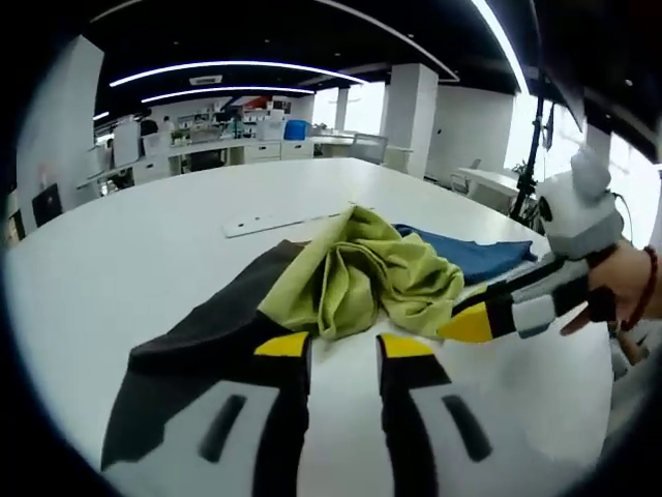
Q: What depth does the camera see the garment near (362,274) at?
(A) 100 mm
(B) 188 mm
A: (B)
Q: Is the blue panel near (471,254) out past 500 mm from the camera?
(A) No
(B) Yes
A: (A)
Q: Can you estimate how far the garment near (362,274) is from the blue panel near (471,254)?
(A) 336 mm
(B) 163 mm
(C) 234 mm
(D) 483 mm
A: (C)
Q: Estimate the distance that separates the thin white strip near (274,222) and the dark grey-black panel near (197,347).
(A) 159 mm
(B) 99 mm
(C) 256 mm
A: (C)
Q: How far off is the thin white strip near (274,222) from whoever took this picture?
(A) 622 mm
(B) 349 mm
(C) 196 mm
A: (B)
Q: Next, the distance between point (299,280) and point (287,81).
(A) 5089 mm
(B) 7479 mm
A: (B)
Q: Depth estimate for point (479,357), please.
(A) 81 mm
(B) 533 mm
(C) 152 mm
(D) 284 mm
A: (C)
